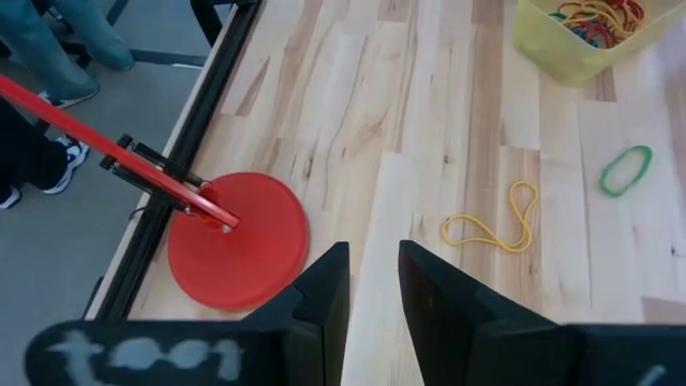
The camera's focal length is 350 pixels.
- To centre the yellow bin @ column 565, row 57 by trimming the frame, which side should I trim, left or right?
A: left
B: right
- A
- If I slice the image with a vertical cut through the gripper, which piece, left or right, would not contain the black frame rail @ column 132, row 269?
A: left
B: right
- B
